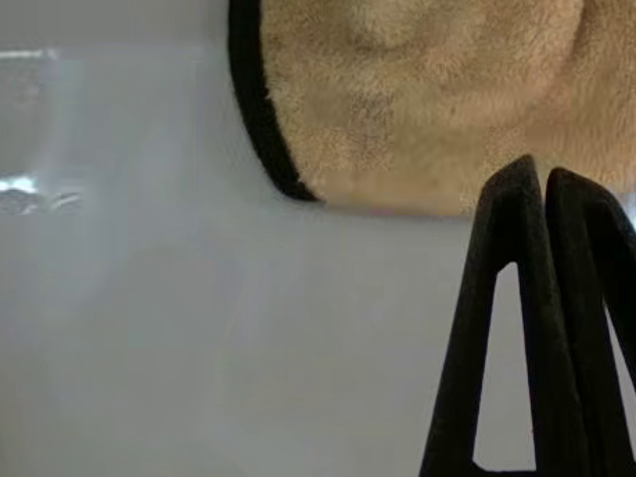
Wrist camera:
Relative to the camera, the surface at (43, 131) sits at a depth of 0.218m.
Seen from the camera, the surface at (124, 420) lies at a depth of 0.214m.
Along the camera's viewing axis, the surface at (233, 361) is 0.214m out.
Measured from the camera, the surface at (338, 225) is 0.214m away.
